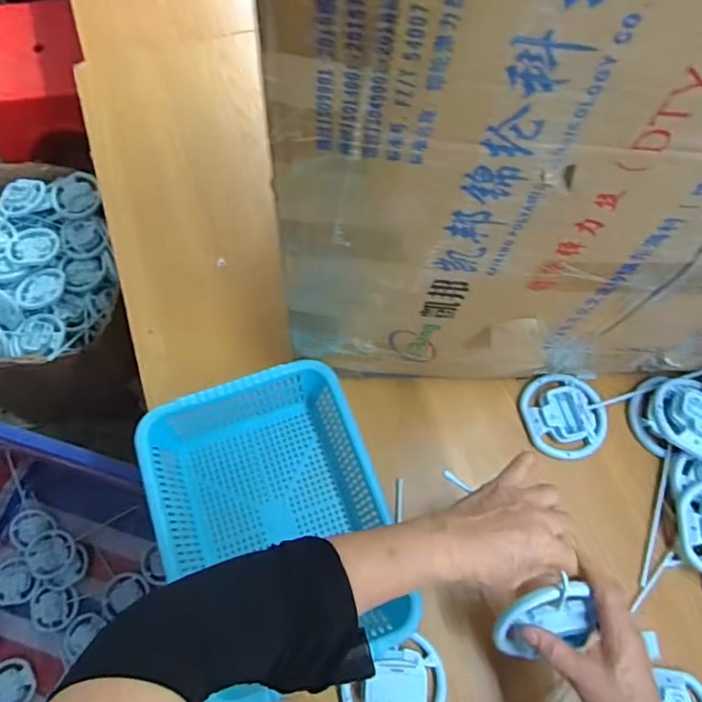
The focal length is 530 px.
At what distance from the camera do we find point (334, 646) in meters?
0.372

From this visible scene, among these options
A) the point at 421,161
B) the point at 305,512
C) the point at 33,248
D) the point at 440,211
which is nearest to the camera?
the point at 421,161

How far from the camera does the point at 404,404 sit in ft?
2.120

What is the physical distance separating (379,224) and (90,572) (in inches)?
50.76

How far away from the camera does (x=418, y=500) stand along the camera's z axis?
2.004 ft

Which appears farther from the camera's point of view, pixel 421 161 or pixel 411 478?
pixel 411 478

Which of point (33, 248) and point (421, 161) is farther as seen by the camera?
point (33, 248)

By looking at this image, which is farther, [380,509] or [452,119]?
[380,509]

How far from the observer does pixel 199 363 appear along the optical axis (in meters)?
0.677

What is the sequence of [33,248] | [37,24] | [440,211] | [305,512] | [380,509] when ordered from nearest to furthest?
[440,211], [380,509], [305,512], [33,248], [37,24]

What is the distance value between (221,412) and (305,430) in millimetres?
101

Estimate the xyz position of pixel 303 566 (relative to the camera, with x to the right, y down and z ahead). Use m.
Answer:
(-0.034, 0.154, 0.379)

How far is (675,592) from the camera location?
1.967 feet

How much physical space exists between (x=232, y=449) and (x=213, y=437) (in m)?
0.026

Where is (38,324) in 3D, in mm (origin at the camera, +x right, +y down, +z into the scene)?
(-653, -54, 1116)

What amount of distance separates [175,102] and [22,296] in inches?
22.43

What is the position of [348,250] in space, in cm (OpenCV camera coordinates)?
(-0.2, -7.3, 39.0)

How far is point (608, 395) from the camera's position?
68.5cm

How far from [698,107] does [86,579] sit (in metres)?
1.456

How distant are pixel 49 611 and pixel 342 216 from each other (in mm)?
1316

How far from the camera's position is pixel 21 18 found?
4.234ft

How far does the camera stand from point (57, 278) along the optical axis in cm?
114.8

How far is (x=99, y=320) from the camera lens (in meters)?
1.149
